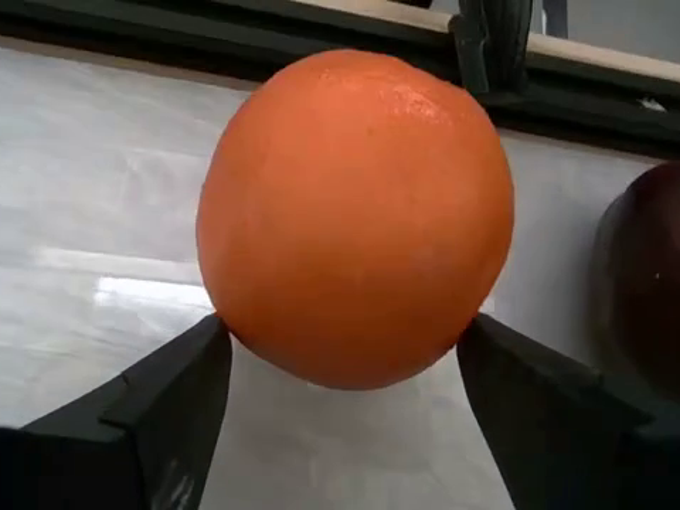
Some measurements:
Determine the lateral and vertical displacement of the end effector required to align it with the dark reddish fruit in the tool frame. Use cm. Number only. Use signs: + is right and up.
Answer: 9.1, 0.6
Self-check: in my camera frame, up or down to aim at the round orange?
Answer: up
How far should I advance the hand so its fingertips are level with the dark reddish fruit (cm)? Number only.
Answer: 1.6
